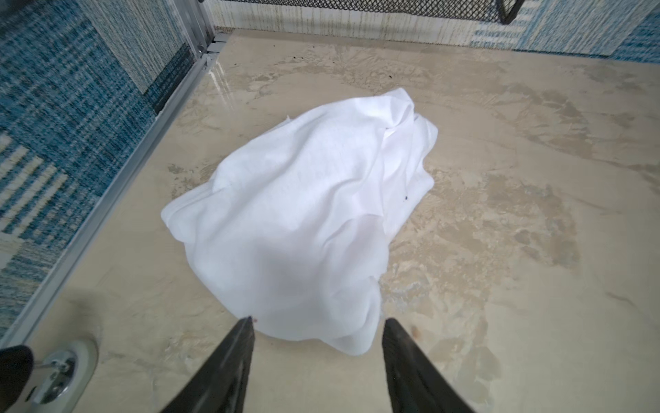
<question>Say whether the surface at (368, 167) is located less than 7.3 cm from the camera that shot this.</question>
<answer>no</answer>
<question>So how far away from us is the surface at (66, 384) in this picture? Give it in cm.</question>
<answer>15.5 cm</answer>
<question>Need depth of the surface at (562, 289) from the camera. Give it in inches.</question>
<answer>7.1 in</answer>
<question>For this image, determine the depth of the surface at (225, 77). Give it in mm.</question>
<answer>322 mm</answer>
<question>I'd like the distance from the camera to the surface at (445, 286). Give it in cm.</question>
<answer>18.5 cm</answer>
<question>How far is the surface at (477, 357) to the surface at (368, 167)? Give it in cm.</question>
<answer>14.7 cm</answer>
